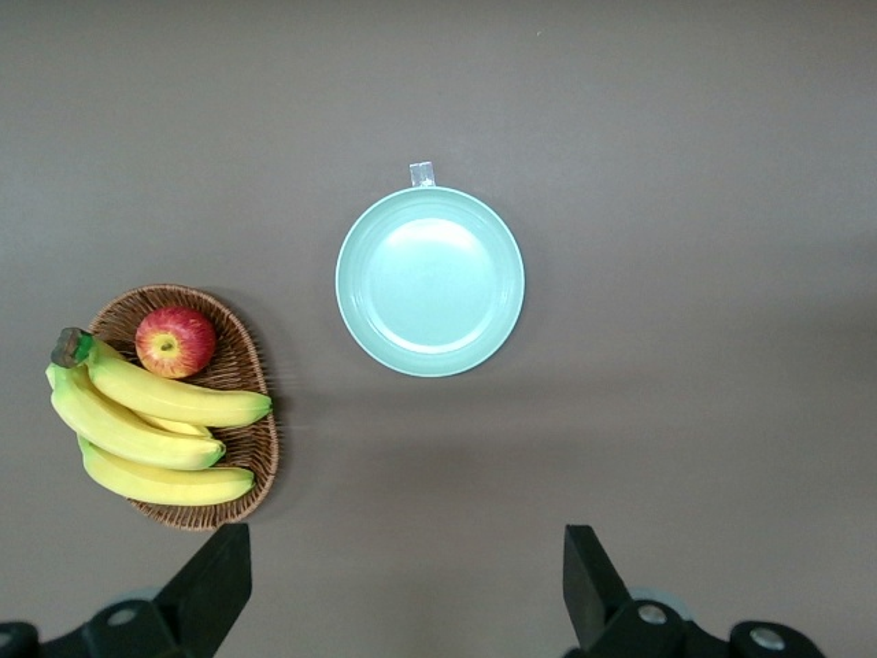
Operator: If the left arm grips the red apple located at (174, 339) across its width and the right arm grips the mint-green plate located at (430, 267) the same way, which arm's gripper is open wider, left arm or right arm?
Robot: right arm
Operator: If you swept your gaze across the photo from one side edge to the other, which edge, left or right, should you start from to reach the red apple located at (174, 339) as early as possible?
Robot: left
